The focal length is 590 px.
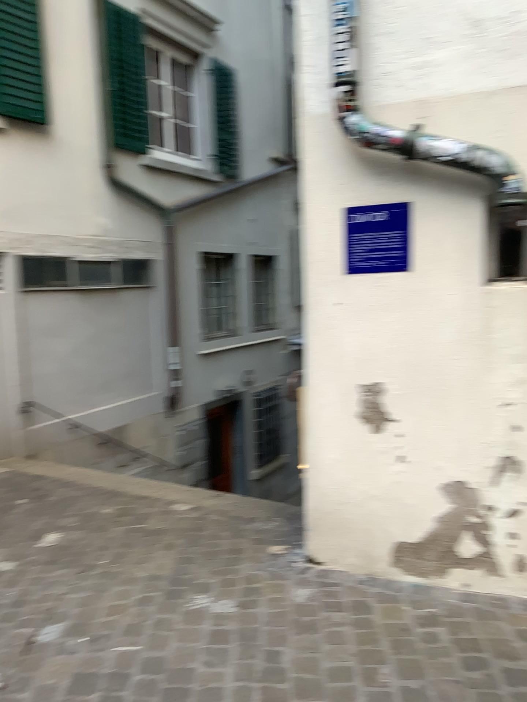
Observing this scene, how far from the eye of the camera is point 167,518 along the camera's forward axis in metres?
3.29

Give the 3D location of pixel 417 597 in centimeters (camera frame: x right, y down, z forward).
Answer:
(63, 103, 238)

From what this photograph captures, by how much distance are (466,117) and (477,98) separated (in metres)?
0.08

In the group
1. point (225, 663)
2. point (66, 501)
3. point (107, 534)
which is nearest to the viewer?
point (225, 663)

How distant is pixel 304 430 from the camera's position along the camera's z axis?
8.79 ft

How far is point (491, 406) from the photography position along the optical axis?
2.34 metres

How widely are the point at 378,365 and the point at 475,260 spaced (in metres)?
0.57

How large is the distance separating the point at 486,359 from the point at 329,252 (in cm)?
78

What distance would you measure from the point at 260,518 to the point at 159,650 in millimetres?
1259

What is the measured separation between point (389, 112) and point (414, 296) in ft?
2.47

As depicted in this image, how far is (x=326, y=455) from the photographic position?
103 inches

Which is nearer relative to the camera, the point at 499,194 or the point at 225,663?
the point at 225,663

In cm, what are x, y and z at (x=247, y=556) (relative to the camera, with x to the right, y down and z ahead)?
(-7, 100, 276)

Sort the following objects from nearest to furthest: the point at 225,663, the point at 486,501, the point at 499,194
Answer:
the point at 225,663 → the point at 499,194 → the point at 486,501

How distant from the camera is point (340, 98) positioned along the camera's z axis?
2.45 m

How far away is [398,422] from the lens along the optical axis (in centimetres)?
248

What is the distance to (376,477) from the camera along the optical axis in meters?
2.53

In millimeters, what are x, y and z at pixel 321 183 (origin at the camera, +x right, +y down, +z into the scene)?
(251, -683, 2510)

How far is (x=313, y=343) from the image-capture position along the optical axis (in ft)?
8.56

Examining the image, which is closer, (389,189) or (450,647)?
(450,647)

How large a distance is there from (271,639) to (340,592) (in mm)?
413

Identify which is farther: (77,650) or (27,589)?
(27,589)

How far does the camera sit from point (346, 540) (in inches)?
103
